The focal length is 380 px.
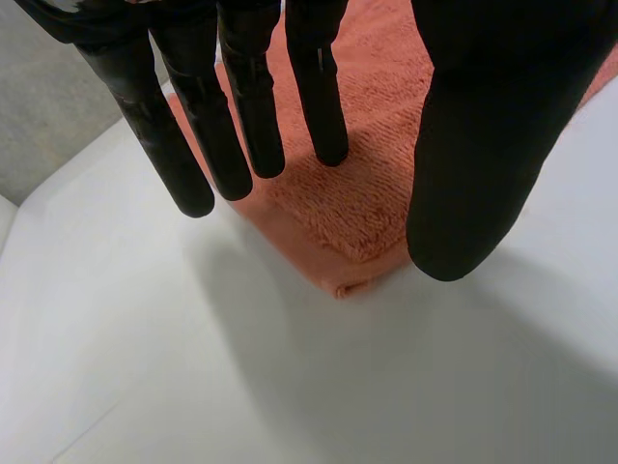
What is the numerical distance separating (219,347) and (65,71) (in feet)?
1.852

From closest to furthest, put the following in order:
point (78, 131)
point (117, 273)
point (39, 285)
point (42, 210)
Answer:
point (117, 273), point (39, 285), point (42, 210), point (78, 131)

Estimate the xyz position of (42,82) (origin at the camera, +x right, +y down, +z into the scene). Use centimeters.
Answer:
(-37.6, -21.4, 52.6)

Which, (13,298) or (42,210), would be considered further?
(42,210)

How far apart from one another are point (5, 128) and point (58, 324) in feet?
1.472

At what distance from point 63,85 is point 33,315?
0.416 m

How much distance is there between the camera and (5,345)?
0.854ft

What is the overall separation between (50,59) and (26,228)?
252mm

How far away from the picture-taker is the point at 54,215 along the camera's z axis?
1.339 feet

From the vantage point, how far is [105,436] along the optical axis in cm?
15.2

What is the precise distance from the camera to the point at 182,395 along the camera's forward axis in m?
0.146

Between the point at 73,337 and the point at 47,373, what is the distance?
2.1 centimetres

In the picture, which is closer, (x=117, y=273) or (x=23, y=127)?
(x=117, y=273)

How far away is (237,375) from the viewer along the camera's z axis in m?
0.141

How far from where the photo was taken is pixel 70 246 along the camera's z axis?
0.315m

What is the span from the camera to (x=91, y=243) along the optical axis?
294 mm

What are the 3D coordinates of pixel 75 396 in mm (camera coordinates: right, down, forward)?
(-111, 77, 179)

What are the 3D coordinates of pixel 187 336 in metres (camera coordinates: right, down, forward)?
(-0.053, 0.044, 0.165)

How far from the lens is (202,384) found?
0.474 feet

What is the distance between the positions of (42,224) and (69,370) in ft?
0.934

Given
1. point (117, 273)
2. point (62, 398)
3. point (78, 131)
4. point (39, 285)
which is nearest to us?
point (62, 398)

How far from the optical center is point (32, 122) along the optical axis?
539 millimetres
